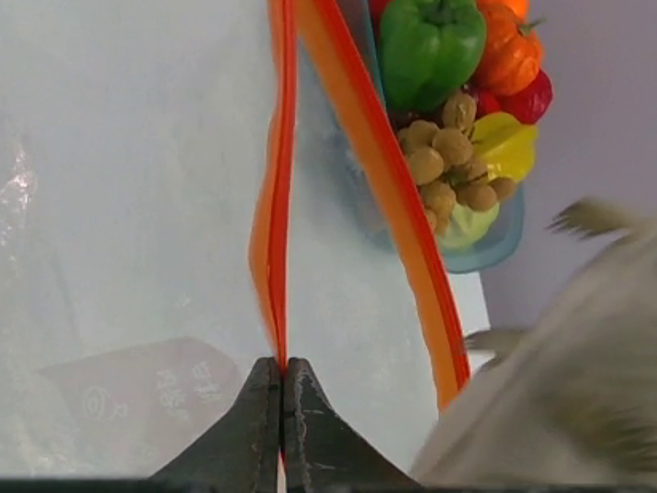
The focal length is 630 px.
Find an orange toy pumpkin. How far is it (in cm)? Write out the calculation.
Pixel: (512, 56)
Opposite edges: (504, 94), (514, 13)
Apparent size = sqrt((514 - 504)^2 + (94 - 13)^2) = 82 px
Real size ≈ 7.0 cm
Distance from the camera = focal length * real size / apparent size = 630 * 7.0 / 82 = 53.8 cm
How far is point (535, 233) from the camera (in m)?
0.759
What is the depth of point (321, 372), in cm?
50.6
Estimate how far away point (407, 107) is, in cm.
47.7
